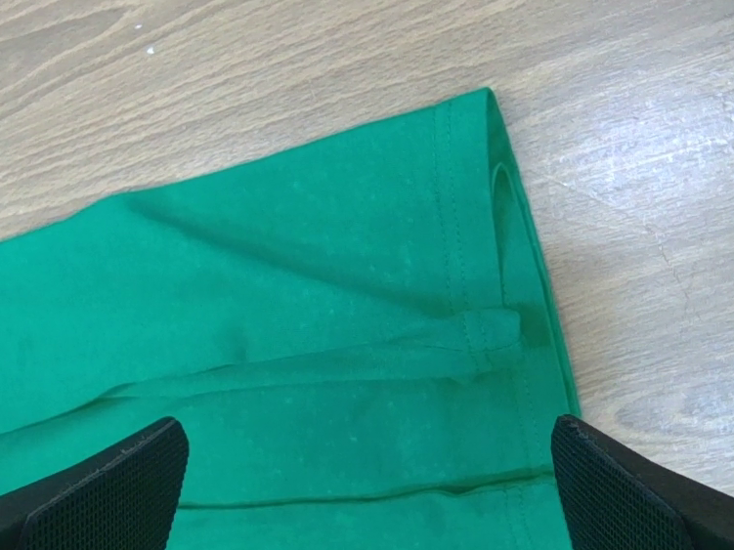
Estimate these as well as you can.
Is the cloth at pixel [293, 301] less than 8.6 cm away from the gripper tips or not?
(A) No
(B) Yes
A
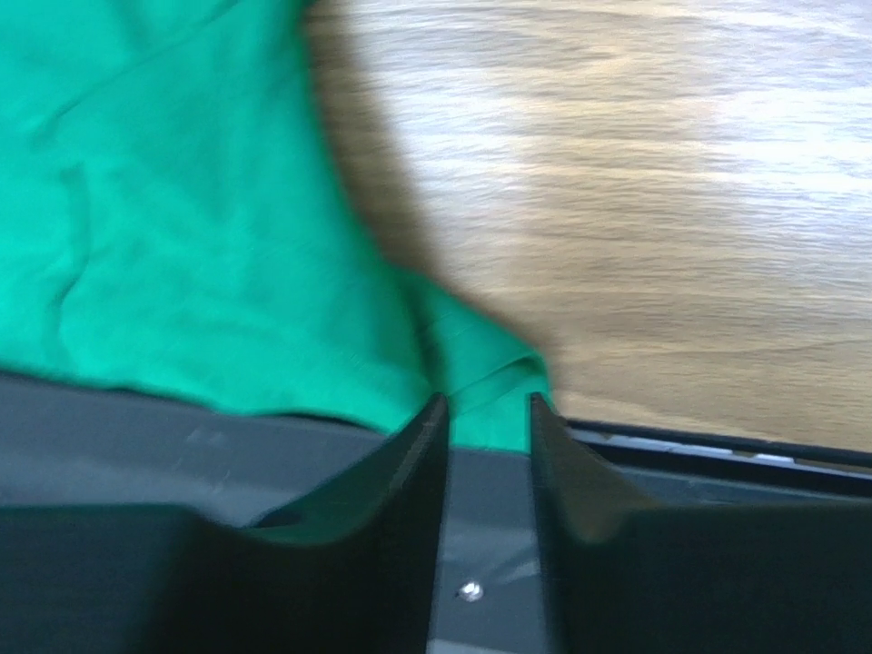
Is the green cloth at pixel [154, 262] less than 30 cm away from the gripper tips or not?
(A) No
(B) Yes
B
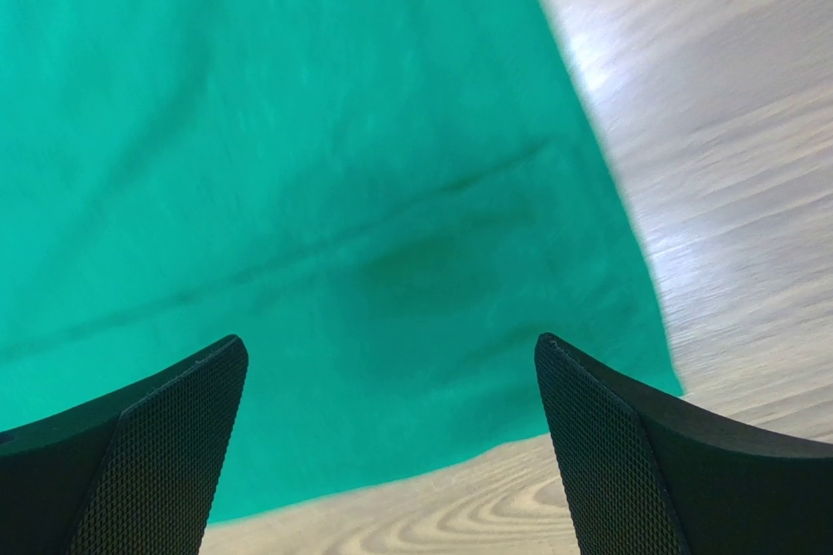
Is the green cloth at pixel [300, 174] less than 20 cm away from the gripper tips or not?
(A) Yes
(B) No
A
